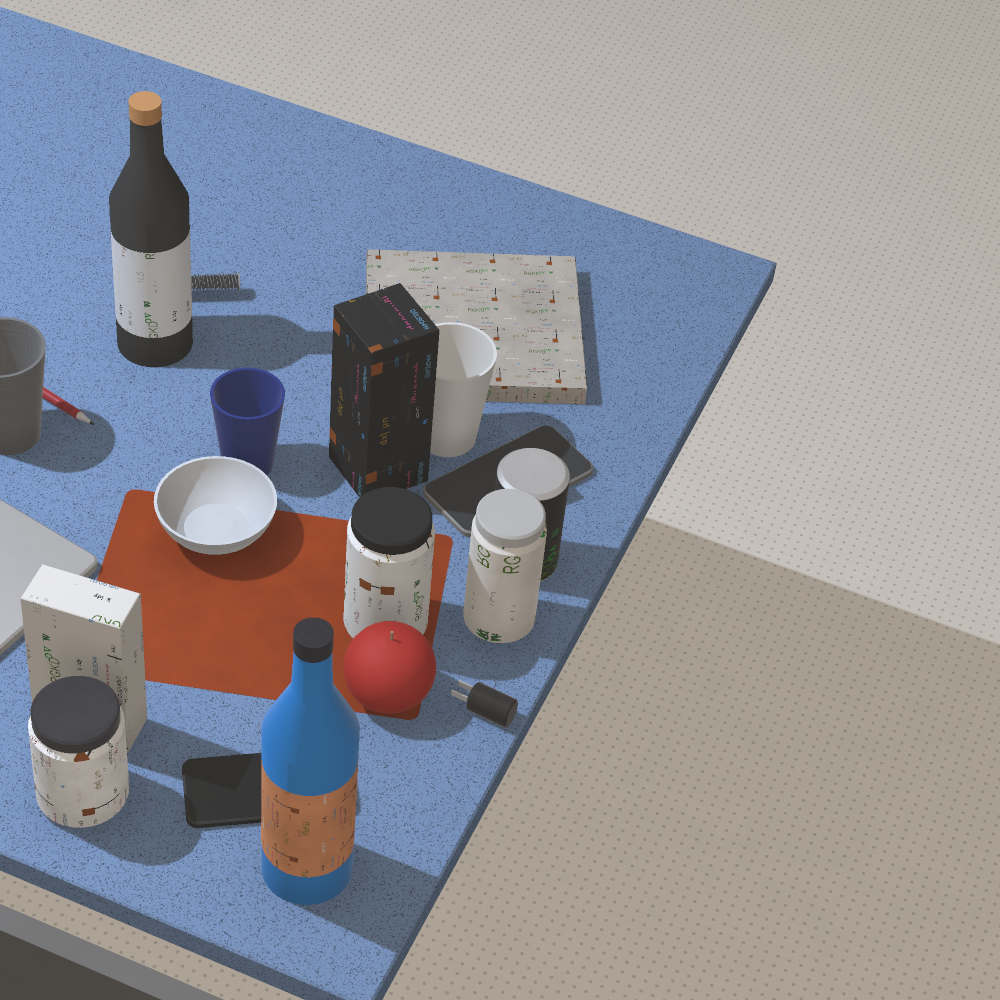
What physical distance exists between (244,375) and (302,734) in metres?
0.543

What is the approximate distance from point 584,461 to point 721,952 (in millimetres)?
957

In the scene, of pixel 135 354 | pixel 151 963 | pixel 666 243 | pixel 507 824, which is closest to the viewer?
pixel 135 354

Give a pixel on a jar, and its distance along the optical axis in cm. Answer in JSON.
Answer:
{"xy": [388, 560], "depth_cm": 201.4}

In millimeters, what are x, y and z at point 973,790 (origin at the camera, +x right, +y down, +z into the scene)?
(649, 398, 3197)

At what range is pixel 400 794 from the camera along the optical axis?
200.0cm

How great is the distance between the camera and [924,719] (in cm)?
327.7

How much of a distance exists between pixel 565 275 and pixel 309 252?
27.5 cm

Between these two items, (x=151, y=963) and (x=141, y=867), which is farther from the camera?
(x=151, y=963)

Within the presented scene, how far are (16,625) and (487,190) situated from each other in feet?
2.591

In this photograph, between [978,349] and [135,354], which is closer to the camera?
[135,354]

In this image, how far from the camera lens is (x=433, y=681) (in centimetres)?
204.1

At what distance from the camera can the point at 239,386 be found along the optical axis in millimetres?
2222

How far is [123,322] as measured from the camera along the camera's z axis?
2.312 m

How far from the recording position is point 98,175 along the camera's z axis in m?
2.541

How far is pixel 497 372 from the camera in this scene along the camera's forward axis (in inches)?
92.07

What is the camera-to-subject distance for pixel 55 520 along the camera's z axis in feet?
7.178

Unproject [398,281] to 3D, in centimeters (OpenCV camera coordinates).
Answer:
(-10.5, -22.7, 242.2)
